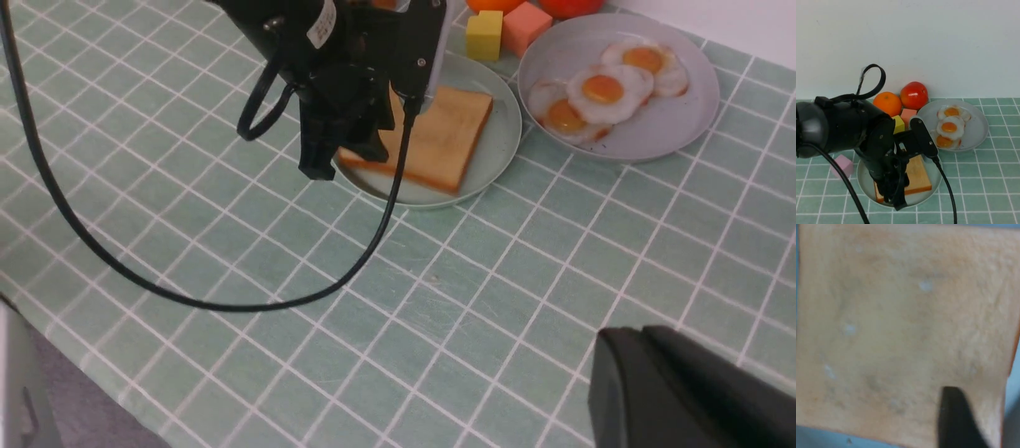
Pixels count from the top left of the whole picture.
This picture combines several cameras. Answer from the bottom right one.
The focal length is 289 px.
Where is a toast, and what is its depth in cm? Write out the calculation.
Position in the image: (900, 313)
Endpoints: (796, 323), (1017, 343)
Span in the image = sqrt((1017 - 796)**2 + (343 - 323)**2) = 222 px
Physical span ~ 11.1 cm
Distance from the camera = focal length * physical span / span in the image = 289 * 11.1 / 222 = 14.5 cm
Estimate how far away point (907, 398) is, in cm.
14.8
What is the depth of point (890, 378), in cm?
14.8
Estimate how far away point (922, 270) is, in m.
0.138
